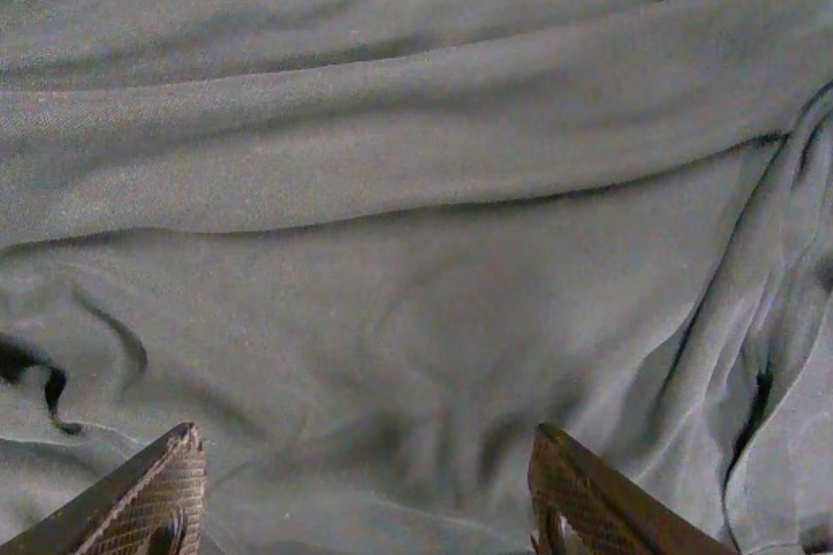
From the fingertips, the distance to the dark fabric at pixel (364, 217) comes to 16.3 cm.
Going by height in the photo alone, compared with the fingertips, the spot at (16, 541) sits lower.
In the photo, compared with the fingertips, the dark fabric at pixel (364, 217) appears higher.
